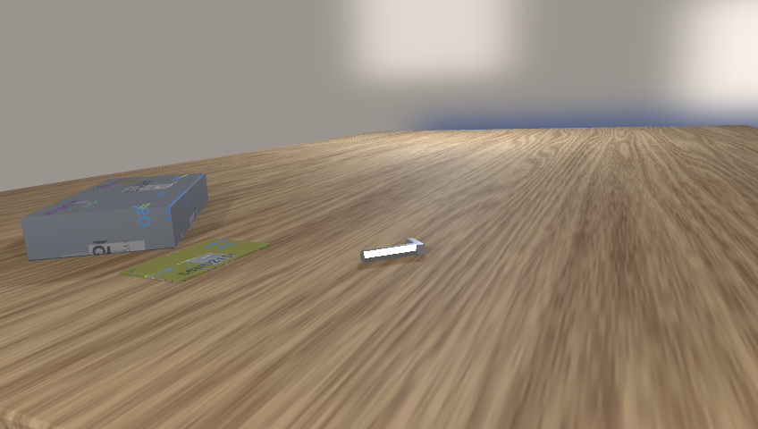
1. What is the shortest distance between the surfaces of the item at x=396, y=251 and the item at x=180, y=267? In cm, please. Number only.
8.1
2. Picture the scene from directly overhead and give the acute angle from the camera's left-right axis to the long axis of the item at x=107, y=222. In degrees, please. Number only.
79
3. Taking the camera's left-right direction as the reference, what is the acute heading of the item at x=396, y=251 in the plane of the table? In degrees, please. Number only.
21
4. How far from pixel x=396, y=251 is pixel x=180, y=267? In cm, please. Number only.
13.9
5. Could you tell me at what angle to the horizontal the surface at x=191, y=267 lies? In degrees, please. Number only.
0
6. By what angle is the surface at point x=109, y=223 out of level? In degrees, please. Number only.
90
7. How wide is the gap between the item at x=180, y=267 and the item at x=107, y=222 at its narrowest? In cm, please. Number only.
1.0
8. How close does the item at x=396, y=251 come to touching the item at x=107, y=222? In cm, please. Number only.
14.6
